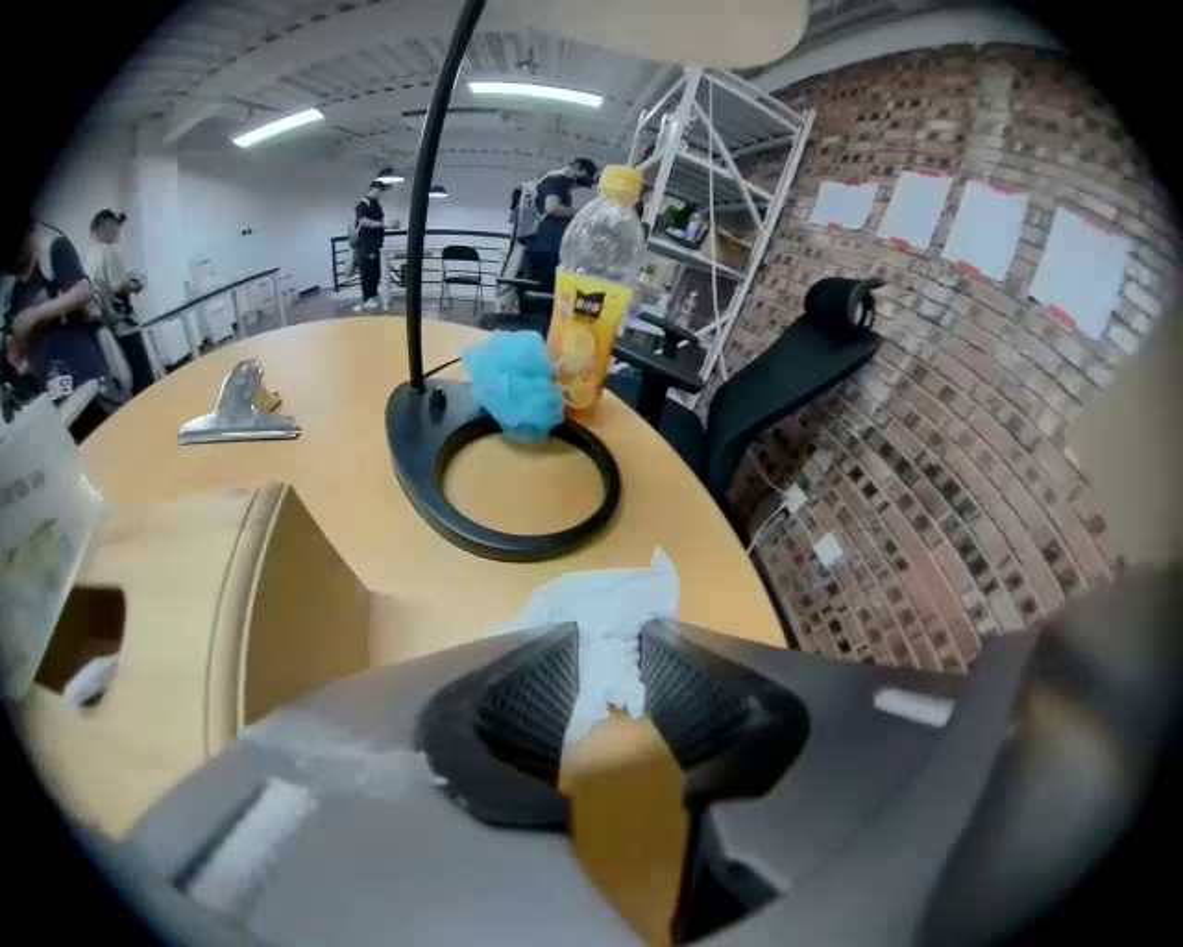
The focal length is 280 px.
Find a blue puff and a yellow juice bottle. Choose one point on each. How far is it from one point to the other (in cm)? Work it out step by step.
Blue puff: pixel (514, 383), depth ≈ 20.3 cm
Yellow juice bottle: pixel (592, 298), depth ≈ 19.3 cm
Gap across the image ≈ 8.9 cm
Depth gap = 20.3 − 19.3 = 1.0 cm
Distance = √(gap across the image² + depth gap²) = √(8.9² + 1.0²) = 9.0 cm
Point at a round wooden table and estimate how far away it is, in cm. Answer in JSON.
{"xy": [372, 613], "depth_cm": 10.9}
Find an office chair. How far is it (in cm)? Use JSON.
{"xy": [795, 372], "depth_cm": 61.3}
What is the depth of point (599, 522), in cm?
18.2
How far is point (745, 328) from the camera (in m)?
1.25
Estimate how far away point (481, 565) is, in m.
0.15
